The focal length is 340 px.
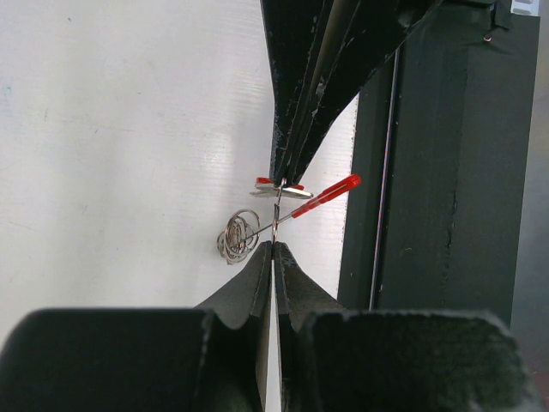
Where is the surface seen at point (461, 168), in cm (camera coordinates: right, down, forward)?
(17.2, -4.0, 31.0)

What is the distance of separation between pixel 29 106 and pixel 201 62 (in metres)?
0.149

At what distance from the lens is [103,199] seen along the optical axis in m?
0.285

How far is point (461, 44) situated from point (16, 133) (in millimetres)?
404

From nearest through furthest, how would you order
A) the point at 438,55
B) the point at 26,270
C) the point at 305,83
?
the point at 305,83 < the point at 26,270 < the point at 438,55

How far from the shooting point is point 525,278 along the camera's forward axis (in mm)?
313

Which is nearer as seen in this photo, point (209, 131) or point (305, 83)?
point (305, 83)

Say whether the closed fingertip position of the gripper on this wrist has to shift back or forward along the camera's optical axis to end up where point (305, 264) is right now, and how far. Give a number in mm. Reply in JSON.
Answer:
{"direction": "forward", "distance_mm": 150}

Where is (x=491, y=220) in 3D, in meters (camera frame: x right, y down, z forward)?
(0.200, 0.008, 0.311)

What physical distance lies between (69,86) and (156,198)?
121 mm

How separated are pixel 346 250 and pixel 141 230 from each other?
0.180 meters

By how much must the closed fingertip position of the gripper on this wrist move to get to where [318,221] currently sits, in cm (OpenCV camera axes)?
(4.0, -0.8, 15.2)

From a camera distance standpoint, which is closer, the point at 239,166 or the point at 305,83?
the point at 305,83

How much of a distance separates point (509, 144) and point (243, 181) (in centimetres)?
25.3

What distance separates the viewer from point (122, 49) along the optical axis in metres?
0.289

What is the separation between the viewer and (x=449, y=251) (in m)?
0.307

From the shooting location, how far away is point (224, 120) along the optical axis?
295mm

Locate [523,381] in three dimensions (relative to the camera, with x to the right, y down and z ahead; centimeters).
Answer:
(2.2, 1.5, 3.0)

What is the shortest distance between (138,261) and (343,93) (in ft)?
0.806

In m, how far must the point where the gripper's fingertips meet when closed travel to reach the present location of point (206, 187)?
0.160

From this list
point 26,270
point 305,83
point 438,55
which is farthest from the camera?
point 438,55

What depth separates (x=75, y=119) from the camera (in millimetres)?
284

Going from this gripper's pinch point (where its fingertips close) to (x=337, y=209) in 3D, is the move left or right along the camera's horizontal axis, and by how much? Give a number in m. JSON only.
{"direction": "right", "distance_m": 0.057}

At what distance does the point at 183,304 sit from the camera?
0.290 m

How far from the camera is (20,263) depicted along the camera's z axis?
10.95 inches

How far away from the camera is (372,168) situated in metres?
0.310

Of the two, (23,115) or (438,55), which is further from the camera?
(438,55)
